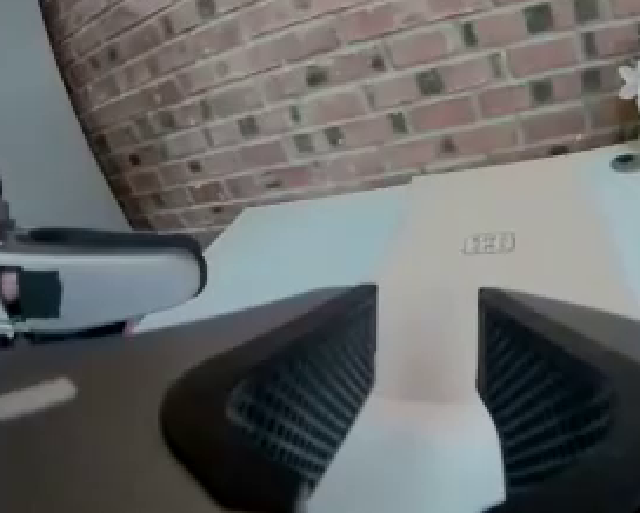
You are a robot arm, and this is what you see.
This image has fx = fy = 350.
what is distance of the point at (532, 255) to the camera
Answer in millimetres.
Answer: 282 mm
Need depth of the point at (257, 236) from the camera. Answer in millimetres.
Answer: 675 mm
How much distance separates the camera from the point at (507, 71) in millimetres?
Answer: 425 mm
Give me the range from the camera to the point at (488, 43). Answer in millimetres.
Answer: 408 mm
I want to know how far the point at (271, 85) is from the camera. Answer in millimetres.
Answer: 587 mm
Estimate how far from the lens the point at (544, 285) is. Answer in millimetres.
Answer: 255 mm
